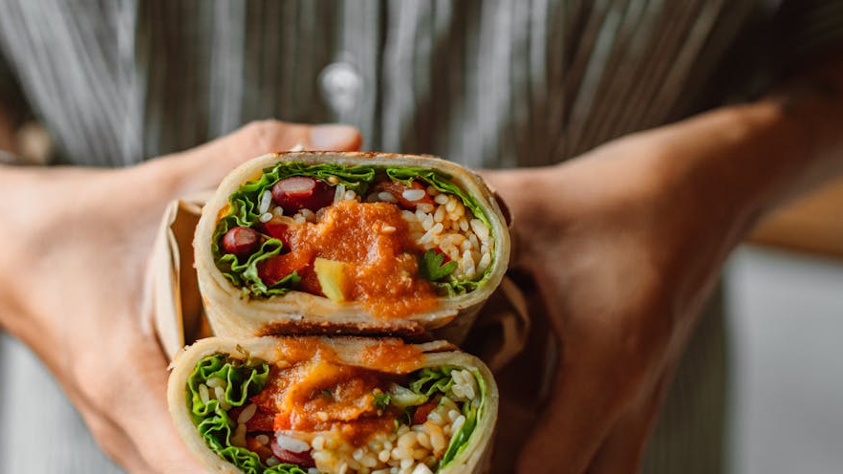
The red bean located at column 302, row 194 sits 31 cm from the camera.
